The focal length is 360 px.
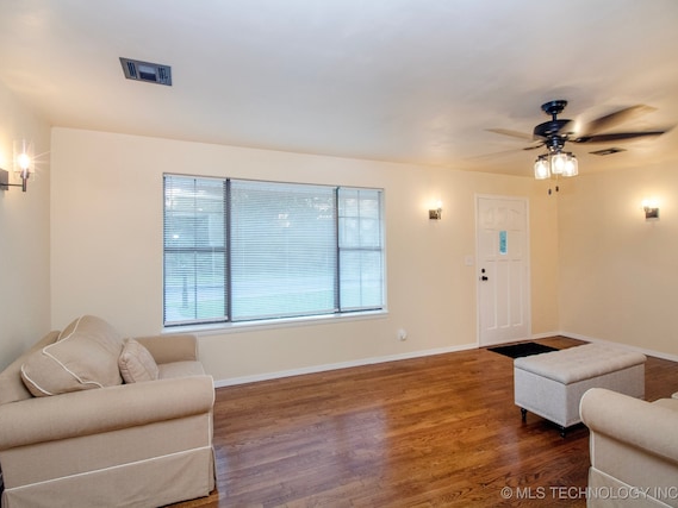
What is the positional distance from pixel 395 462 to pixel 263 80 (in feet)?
8.72

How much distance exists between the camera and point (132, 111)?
2.80m

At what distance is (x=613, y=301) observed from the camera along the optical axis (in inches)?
201

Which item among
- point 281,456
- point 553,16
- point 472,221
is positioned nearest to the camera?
point 553,16

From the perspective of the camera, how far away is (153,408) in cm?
192

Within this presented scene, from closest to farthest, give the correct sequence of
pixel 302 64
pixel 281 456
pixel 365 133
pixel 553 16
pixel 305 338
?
pixel 553 16 → pixel 302 64 → pixel 281 456 → pixel 365 133 → pixel 305 338

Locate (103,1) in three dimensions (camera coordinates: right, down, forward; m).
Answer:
(-1.03, -1.10, 1.56)

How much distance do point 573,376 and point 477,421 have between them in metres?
0.82

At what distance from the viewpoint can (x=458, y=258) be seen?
5.04 metres

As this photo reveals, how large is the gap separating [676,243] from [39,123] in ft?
22.2

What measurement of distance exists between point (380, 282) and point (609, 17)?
3.36m

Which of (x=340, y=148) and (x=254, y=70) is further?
(x=340, y=148)

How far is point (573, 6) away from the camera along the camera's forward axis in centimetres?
163

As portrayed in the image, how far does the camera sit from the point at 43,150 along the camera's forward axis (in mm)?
2972

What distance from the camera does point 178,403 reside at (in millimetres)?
1967

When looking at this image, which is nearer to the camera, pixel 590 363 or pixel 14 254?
pixel 14 254

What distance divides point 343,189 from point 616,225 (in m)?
3.84

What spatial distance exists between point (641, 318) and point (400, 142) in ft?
13.3

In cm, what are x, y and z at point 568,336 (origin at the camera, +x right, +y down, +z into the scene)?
(359, 128, 567)

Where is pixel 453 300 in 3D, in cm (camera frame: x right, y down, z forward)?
(158, 64, 501)

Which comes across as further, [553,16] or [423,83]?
[423,83]

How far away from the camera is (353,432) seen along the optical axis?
2.83m

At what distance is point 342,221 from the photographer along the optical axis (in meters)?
4.41
